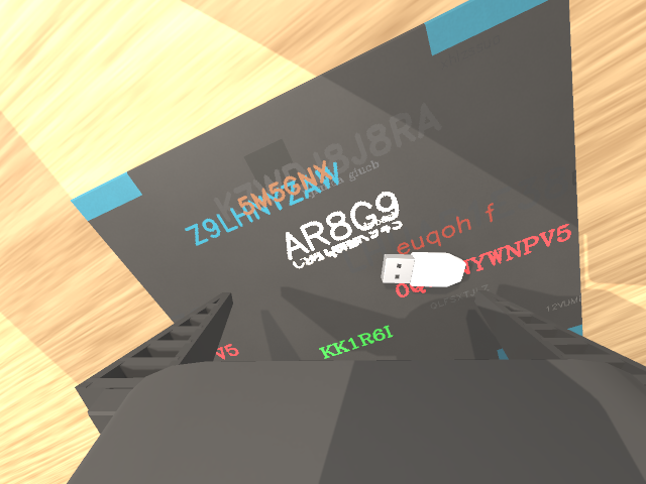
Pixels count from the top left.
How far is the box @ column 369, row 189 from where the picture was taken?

Estimated at 10.7 centimeters.

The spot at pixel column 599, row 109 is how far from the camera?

Roughly 11.9 centimeters.

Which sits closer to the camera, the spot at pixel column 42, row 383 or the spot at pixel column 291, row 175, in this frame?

The spot at pixel column 291, row 175 is nearer the lens.

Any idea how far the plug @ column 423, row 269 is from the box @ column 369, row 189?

Around 4.0 centimeters.

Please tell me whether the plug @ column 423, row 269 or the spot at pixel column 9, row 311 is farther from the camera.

It's the spot at pixel column 9, row 311.

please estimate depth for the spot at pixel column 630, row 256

15.0 centimeters from the camera.

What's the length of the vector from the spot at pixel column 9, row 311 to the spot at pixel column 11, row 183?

roughly 8.2 centimeters

